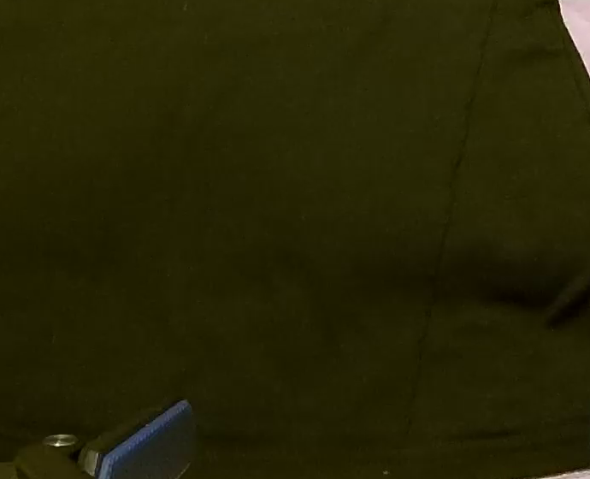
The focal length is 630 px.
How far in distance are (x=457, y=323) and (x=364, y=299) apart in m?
0.040

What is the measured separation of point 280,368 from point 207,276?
0.056 metres

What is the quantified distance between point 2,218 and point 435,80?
0.245 meters

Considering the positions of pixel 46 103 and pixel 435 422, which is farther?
pixel 46 103

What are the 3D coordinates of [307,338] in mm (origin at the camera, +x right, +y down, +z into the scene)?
(5, 41, 267)

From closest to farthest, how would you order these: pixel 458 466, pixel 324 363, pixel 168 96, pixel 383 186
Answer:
pixel 458 466 < pixel 324 363 < pixel 383 186 < pixel 168 96

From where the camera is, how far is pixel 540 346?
24.8cm

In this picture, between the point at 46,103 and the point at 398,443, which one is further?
the point at 46,103

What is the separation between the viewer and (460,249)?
0.878 ft

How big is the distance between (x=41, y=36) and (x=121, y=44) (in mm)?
74

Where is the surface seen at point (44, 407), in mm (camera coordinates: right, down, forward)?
(-115, 74, 266)

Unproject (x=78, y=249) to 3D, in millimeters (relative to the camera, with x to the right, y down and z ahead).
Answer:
(-108, 4, 304)

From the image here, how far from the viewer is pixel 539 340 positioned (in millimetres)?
249

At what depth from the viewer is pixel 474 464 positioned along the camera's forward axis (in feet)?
0.760

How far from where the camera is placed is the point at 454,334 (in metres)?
0.257

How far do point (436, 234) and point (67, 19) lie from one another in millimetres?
314

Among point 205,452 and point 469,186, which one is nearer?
point 205,452

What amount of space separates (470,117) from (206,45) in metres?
0.169

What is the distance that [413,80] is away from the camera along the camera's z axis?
1.106ft

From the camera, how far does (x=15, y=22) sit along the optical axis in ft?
1.408

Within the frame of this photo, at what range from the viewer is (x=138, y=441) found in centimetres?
10.2

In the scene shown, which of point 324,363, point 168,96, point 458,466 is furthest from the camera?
point 168,96

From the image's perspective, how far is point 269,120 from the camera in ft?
1.091
